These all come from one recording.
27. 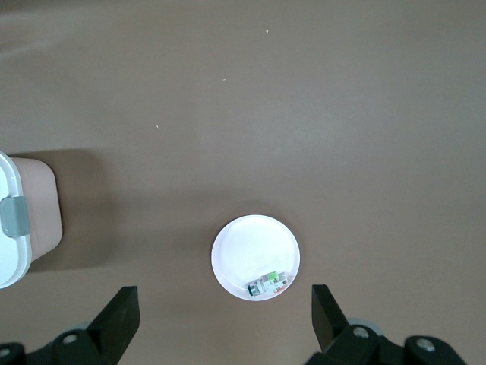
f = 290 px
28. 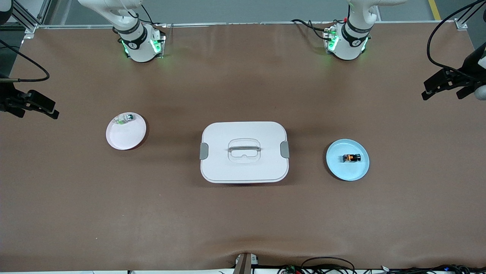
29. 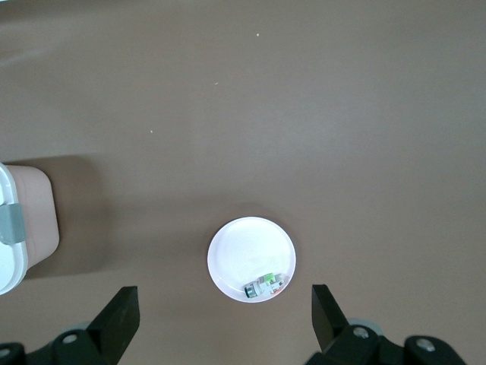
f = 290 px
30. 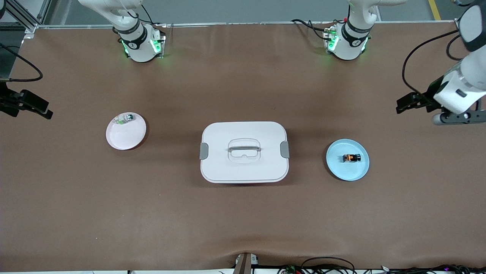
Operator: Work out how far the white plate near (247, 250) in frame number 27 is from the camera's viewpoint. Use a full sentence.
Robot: The white plate near (247, 250) in frame number 27 sits 0.619 m from the camera.
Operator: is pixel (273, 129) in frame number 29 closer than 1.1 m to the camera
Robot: Yes.
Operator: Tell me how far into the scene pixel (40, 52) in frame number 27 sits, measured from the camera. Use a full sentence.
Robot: As far as I can tell, pixel (40, 52) in frame number 27 is 0.595 m from the camera.
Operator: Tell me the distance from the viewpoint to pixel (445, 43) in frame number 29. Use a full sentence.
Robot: Pixel (445, 43) in frame number 29 lies at roughly 0.585 m from the camera.
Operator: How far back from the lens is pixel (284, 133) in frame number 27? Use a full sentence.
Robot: The range from the camera to pixel (284, 133) in frame number 27 is 0.602 m.
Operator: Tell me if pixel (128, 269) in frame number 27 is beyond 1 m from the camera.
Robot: No.
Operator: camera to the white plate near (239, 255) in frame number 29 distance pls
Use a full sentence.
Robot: Along the camera's viewing axis, the white plate near (239, 255) in frame number 29 is 0.622 m out.
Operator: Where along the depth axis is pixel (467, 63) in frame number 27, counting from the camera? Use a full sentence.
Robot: The z-distance from the camera to pixel (467, 63) in frame number 27 is 0.583 m.
